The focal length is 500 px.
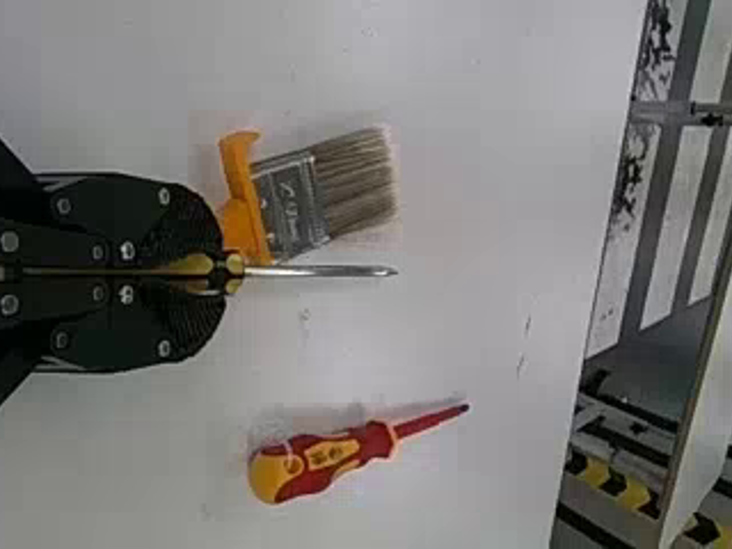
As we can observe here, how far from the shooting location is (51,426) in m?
0.206

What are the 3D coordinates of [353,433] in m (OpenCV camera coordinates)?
(-0.007, 0.098, 0.306)

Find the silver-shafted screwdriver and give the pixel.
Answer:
(319,271)

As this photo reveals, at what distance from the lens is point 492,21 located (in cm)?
32.2

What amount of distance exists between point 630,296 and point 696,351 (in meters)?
1.914

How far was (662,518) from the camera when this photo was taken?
115.2cm

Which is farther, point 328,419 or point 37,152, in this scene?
point 328,419

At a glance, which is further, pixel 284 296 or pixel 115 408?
pixel 284 296

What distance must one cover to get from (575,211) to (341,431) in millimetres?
305

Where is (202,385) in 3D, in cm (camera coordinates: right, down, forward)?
(-8.0, 5.5, 24.7)

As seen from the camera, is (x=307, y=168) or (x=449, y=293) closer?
(x=307, y=168)

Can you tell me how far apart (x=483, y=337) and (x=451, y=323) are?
49mm

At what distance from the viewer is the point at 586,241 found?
1.611 feet

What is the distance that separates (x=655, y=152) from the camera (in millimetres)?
2471

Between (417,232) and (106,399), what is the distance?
19.8 centimetres

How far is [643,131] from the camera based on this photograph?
7.582 feet

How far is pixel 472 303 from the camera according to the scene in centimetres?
38.3

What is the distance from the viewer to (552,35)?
0.369 metres
